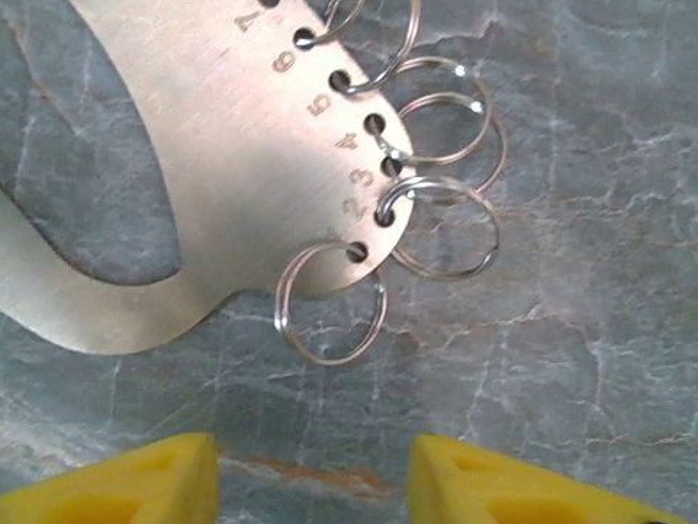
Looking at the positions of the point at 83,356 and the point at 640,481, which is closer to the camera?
the point at 83,356

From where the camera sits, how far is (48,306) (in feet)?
0.34

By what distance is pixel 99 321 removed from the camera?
10.3 cm

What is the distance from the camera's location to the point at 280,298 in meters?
0.11

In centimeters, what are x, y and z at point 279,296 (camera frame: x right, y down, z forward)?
(-1.4, 0.7, 10.9)

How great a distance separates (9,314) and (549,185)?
10.8 cm

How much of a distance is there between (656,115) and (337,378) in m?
0.09

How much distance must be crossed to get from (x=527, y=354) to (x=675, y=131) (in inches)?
2.20

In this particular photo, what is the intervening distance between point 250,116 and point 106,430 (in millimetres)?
65

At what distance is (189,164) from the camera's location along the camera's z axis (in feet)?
0.34

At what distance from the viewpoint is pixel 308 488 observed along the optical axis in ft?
0.37

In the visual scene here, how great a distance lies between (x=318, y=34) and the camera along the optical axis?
0.11m

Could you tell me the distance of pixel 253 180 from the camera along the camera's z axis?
0.349 feet

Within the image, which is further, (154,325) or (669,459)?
(669,459)

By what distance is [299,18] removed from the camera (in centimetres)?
10.5

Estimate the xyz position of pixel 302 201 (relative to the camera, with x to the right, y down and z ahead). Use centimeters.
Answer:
(-0.9, -1.2, 10.8)

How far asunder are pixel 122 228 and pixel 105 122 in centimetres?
2.0

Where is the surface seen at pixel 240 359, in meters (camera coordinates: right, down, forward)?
(-0.021, 0.019, 0.109)

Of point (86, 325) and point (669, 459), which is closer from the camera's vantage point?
point (86, 325)

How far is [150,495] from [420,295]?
63mm

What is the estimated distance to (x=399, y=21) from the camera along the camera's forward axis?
0.11 m
